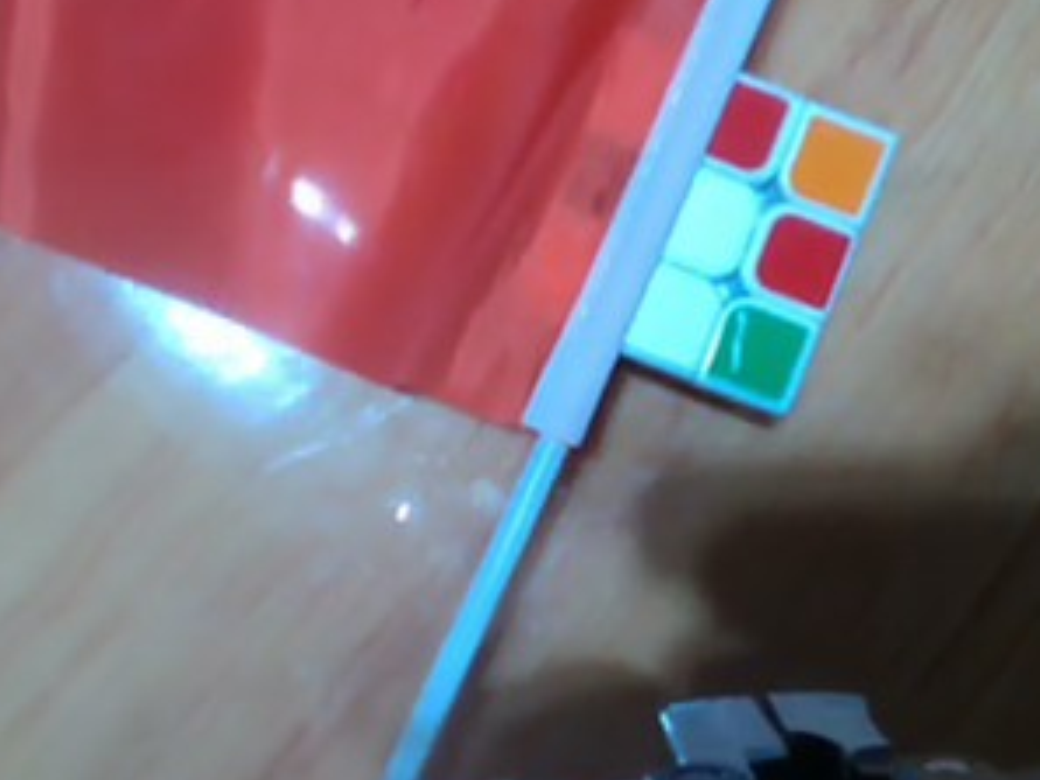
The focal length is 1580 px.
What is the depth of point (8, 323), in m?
0.339
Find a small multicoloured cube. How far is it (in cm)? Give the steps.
Pixel: (786, 190)
Edges: (703, 387), (819, 106)
Apparent span = sqrt((819 - 703)**2 + (387 - 106)**2) = 304 px
Actual span ~ 5.5 cm
Distance from the camera = focal length * actual span / apparent span = 1580 * 5.5 / 304 = 28.6 cm
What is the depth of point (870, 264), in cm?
34.3
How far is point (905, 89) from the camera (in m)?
0.341
